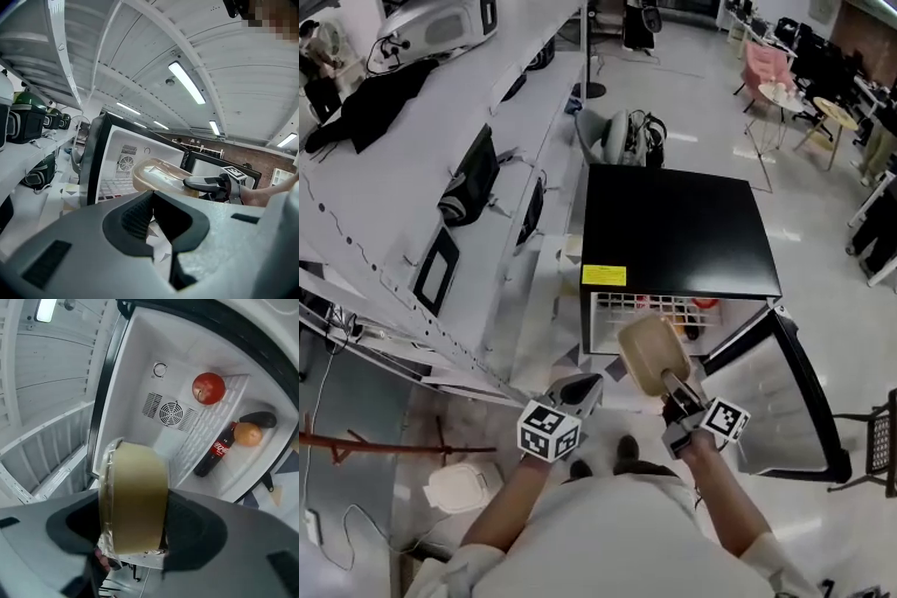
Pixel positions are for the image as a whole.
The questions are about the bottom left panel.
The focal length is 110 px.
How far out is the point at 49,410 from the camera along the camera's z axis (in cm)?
139.1

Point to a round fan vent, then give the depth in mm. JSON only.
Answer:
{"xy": [171, 415], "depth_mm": 374}

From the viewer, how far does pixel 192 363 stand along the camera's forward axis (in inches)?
10.26

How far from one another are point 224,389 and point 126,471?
28.4 cm

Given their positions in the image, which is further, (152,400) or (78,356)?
(78,356)

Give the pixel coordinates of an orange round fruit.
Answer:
[250,435]

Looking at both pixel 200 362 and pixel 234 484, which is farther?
pixel 234 484

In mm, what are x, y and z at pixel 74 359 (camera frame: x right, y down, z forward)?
(-1379, -1672, 1405)

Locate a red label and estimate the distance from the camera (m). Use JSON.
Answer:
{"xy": [217, 448], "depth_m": 0.372}

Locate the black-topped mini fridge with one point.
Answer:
(140, 381)

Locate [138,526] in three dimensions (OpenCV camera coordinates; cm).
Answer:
(-0.7, 6.1, 7.8)

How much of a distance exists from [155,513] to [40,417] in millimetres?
2092

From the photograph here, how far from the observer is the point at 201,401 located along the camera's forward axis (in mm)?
255

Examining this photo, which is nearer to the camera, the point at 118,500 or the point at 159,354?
the point at 118,500

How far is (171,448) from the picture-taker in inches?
17.75

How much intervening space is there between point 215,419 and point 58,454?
52.06 inches

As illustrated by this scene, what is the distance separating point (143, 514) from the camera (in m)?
0.08

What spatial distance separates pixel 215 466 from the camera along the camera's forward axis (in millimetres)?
418

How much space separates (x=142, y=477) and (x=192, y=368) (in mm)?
361

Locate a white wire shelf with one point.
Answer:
(224, 415)

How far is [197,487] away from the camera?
1.303 ft

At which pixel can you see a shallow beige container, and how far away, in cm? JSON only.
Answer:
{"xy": [136, 495], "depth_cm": 7.7}

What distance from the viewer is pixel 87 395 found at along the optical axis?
2377mm
